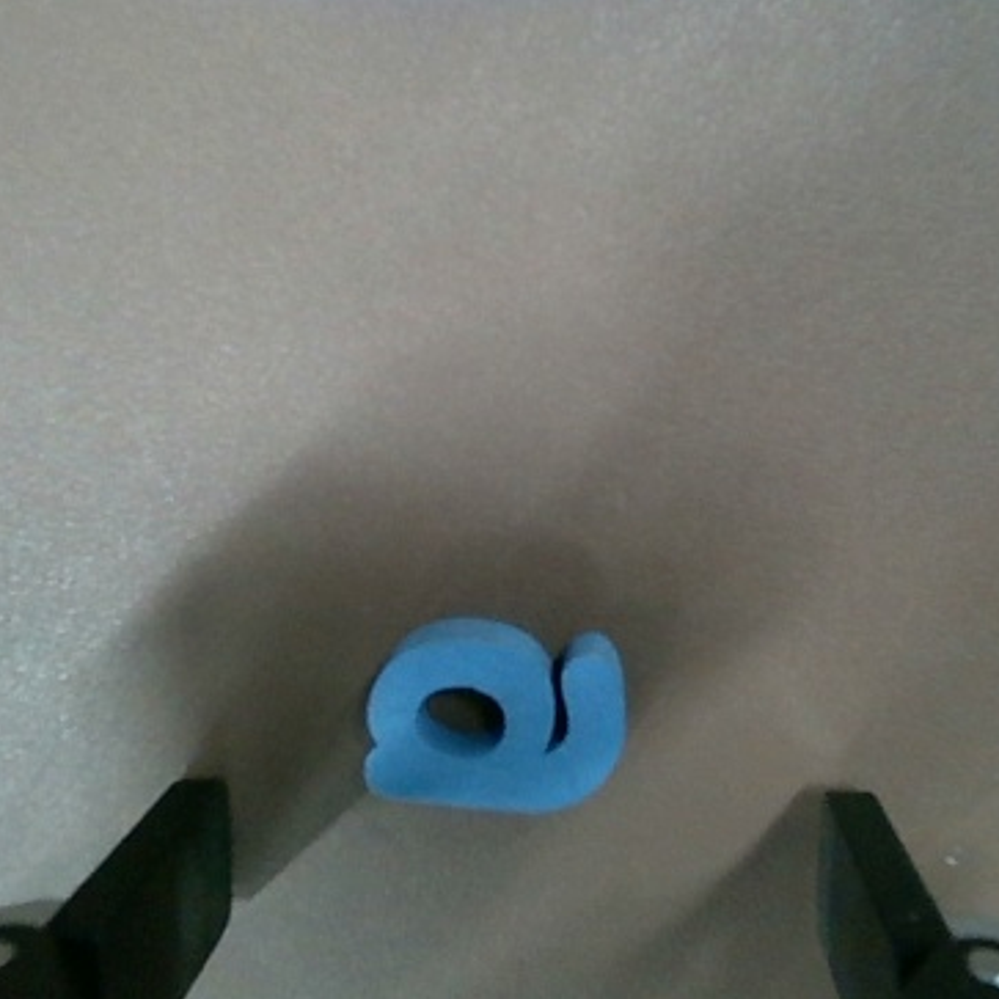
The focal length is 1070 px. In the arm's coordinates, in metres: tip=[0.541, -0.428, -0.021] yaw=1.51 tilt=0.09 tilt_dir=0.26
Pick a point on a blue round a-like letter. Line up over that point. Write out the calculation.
Blue round a-like letter: pixel (493, 727)
Going straight down, the gripper lands at: (525, 847)
Offset right in the image ≈ -0.003 m
Offset up in the image ≈ 0.028 m
Image right, in the arm's axes = (cos(yaw), sin(yaw)) = (cos(1.51), sin(1.51)) = (0.061, 0.998)
Image up, in the arm's axes = (-sin(yaw), cos(yaw)) = (-0.998, 0.061)
Move = offset right · image right + offset up · image up = -0.003 · (0.061, 0.998) + 0.028 · (-0.998, 0.061) = (-0.028, -0.001) m
Goal = tip + move = (0.541, -0.428) + (-0.028, -0.001) = (0.513, -0.429) m
Length of the move = √((-0.028)² + (-0.001)²) = 0.028 m
Already lined up (within 0.02 m)? 0.028 ≥ 0.02, so no
